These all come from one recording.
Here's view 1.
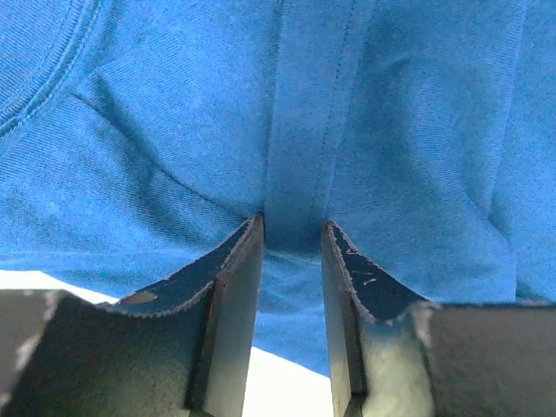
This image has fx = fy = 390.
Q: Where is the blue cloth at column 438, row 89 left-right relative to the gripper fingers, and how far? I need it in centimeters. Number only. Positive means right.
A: 4.7
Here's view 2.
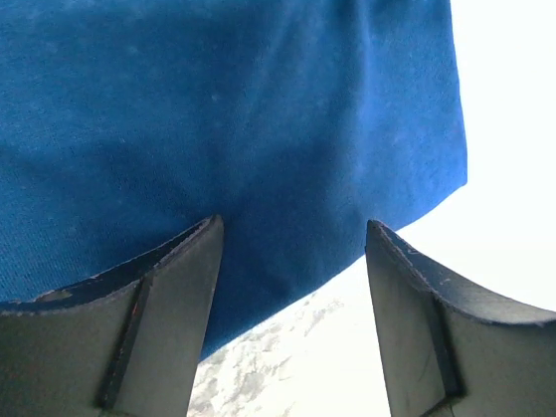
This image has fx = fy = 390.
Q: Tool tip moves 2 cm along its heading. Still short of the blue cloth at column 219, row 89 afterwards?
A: yes
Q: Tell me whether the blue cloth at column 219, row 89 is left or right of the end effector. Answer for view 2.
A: left
